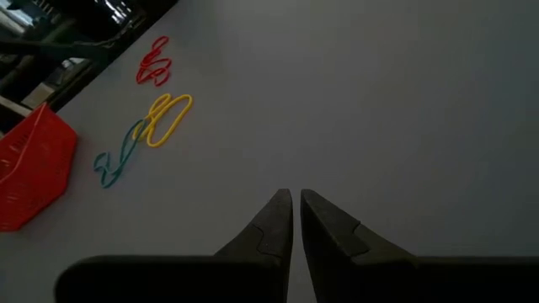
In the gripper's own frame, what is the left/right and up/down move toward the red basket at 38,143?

29.1 centimetres left / 4.8 centimetres down

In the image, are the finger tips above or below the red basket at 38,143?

below

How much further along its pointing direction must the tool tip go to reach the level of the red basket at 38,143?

approximately 21.3 centimetres

